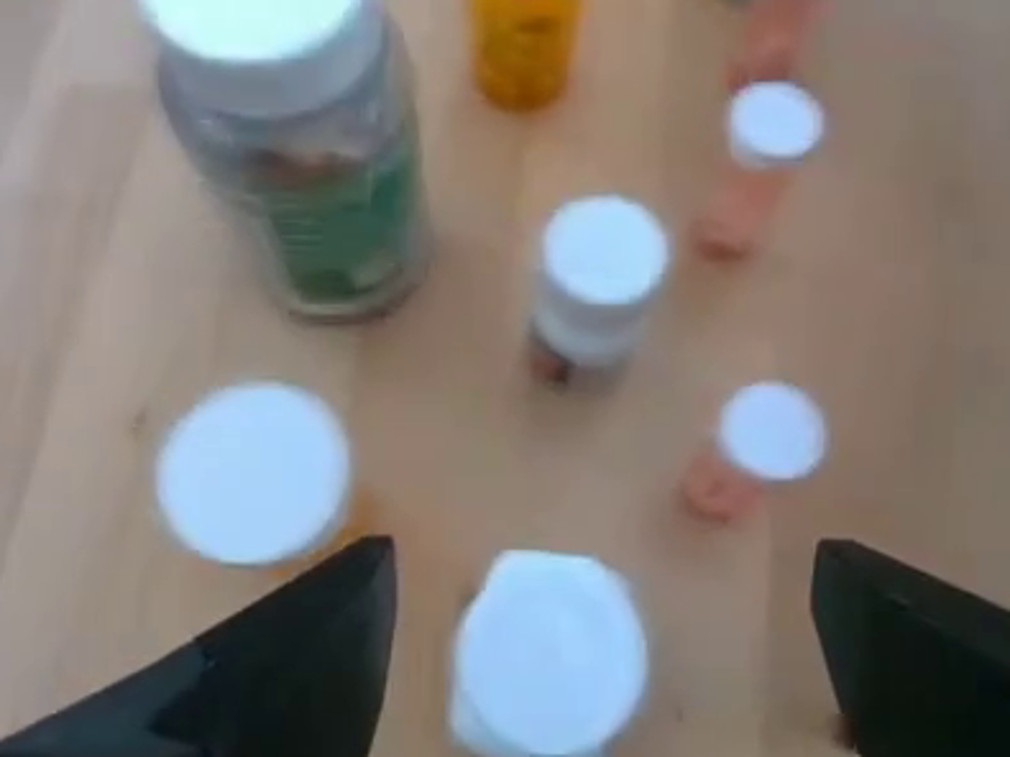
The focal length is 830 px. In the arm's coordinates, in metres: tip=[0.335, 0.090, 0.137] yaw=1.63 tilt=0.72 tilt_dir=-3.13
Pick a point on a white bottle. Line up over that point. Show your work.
White bottle: pixel (553, 638)
Spot straight below the gripper: (563, 636)
Offset right in the picture ≈ -0.002 m
Offset up in the picture ≈ 0.000 m
Picture right, in the arm's axes = (cos(yaw), sin(yaw)) = (cos(1.63), sin(1.63)) = (-0.059, 0.998)
Picture up, in the arm's axes = (-sin(yaw), cos(yaw)) = (-0.998, -0.059)
Move = offset right × picture right + offset up × picture up = -0.002 × (-0.059, 0.998) + 0.000 × (-0.998, -0.059) = (0.000, -0.002) m
New position = tip + move = (0.335, 0.090) + (0.000, -0.002) = (0.335, 0.088) m
Distance to move = √(0.000² + (-0.002)²) = 0.002 m
Lined up already (within 0.02 m)? 0.002 < 0.02, so yes
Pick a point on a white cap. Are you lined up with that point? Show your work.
White cap: pixel (256, 448)
Spot straight below the gripper: (563, 636)
Offset right in the picture ≈ -0.069 m
Offset up in the picture ≈ 0.043 m
Picture right, in the arm's axes = (cos(yaw), sin(yaw)) = (cos(1.63), sin(1.63)) = (-0.059, 0.998)
Picture up, in the arm's axes = (-sin(yaw), cos(yaw)) = (-0.998, -0.059)
Move = offset right × picture right + offset up × picture up = -0.069 × (-0.059, 0.998) + 0.043 × (-0.998, -0.059) = (-0.039, -0.071) m
New position = tip + move = (0.335, 0.090) + (-0.039, -0.071) = (0.296, 0.019) m
Distance to move = √((-0.039)² + (-0.071)²) = 0.081 m
Lined up (within 0.02 m)? 0.081 ≥ 0.02, so no
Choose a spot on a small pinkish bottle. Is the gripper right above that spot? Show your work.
Small pinkish bottle: pixel (773, 116)
Spot straight below the gripper: (563, 636)
Offset right in the picture ≈ 0.062 m
Offset up in the picture ≈ 0.147 m
Picture right, in the arm's axes = (cos(yaw), sin(yaw)) = (cos(1.63), sin(1.63)) = (-0.059, 0.998)
Picture up, in the arm's axes = (-sin(yaw), cos(yaw)) = (-0.998, -0.059)
Move = offset right × picture right + offset up × picture up = 0.062 × (-0.059, 0.998) + 0.147 × (-0.998, -0.059) = (-0.150, 0.053) m
New position = tip + move = (0.335, 0.090) + (-0.150, 0.053) = (0.185, 0.143) m
Distance to move = √((-0.150)² + 0.053²) = 0.159 m
Lined up (within 0.02 m)? 0.159 ≥ 0.02, so no
